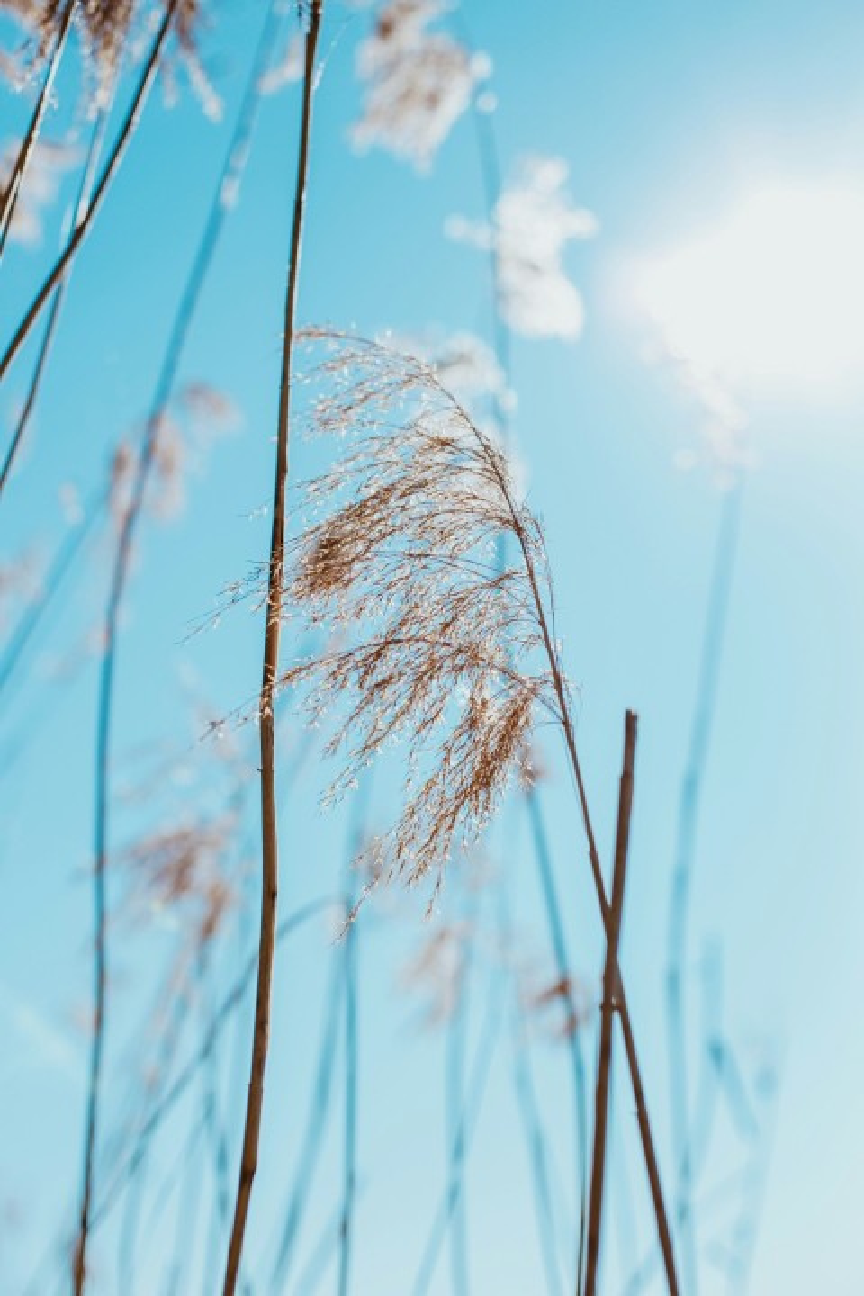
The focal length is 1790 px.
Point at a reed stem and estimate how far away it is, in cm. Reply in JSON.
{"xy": [607, 1014], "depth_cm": 99.5}
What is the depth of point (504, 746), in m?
1.10
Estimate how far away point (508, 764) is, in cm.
109.8
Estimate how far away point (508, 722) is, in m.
1.11
